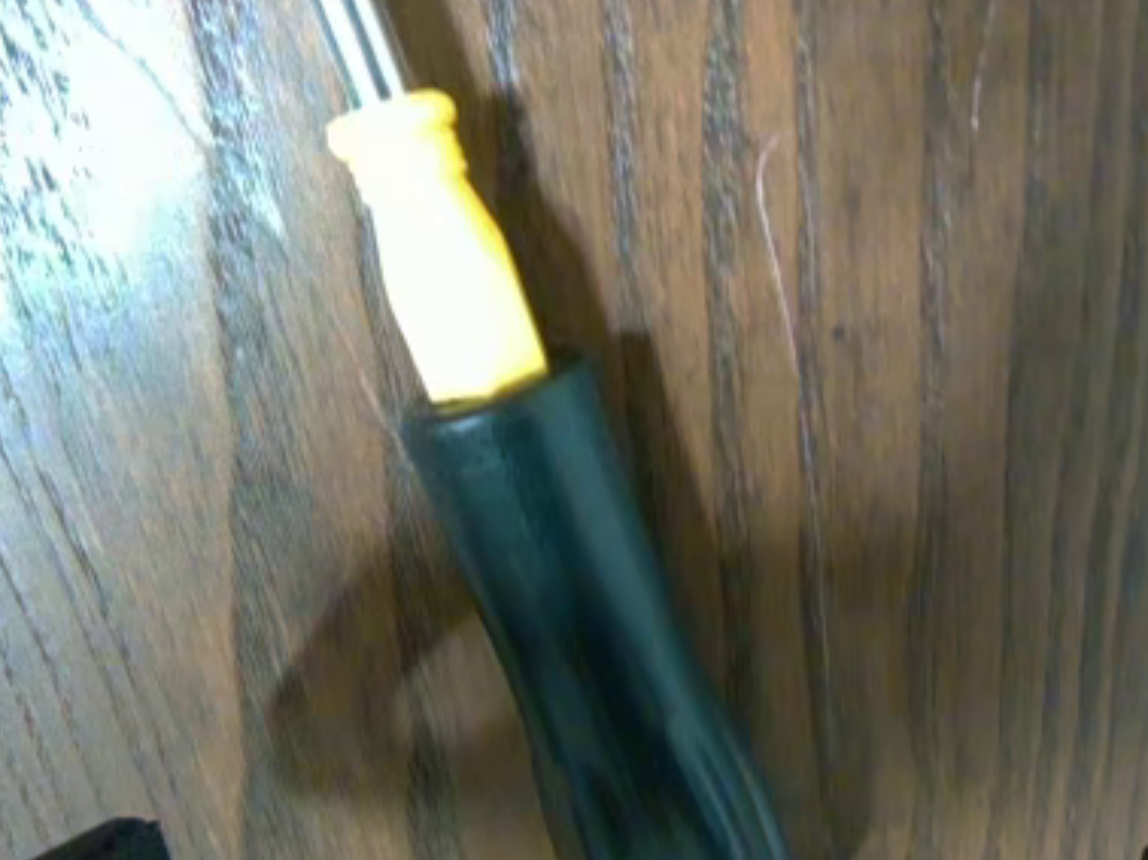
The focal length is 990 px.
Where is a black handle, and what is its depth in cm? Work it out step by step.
Pixel: (663, 825)
Edges: (530, 736), (700, 671)
Size in pixels = sqrt((700 - 530)^2 + (736 - 671)^2) = 182 px
Physical size ≈ 1.8 cm
Depth = focal length * physical size / size in pixels = 990 * 1.8 / 182 = 9.8 cm
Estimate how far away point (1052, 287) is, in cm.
10.0
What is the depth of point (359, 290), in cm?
9.1
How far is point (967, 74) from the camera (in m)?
0.091
